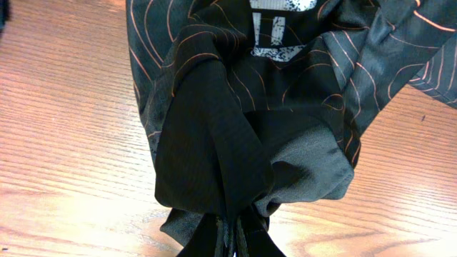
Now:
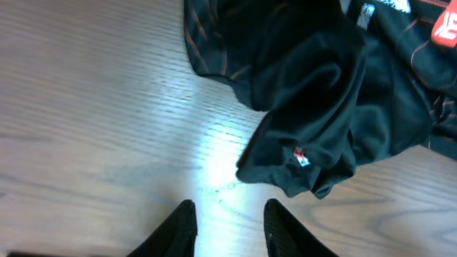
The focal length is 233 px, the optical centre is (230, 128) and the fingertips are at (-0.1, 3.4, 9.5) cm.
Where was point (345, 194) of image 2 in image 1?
[335, 229]
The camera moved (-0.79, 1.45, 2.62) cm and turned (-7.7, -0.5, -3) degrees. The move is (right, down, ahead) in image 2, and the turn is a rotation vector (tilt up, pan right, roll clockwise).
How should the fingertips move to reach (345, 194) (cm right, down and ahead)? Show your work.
Match in image 1: (335, 229)
Lens distortion: small
Corrected for the turn = (335, 229) rotated by (7.7, 0.5, 3) degrees = (328, 199)
Disparity in x = 328 - 345 = -17 px
Pixels from centre = 328 - 230 = 98 px
Depth = (focal length × move right - pixels from centre × move ahead) / disparity = (233 × (-0.79) - 98 × 2.62) / (-17) = (-184.07 - 256.76) / (-17) = -440.83 / (-17) = 25.9 cm
Right of the camera = (x - centre x) × depth / focal length = (345 - 230) × 25.9 / 233 = 12.8 cm
Down from the camera = (y - centre y) × depth / focal length = (194 - 128) × 25.9 / 233 = 7.3 cm
Offset = (right, down, depth) - fingertips = (12.8, 7.3, 25.9) - (-0.1, 3.4, 9.5) = (12.9, 3.9, 16.4) cm
Between the fingers? no
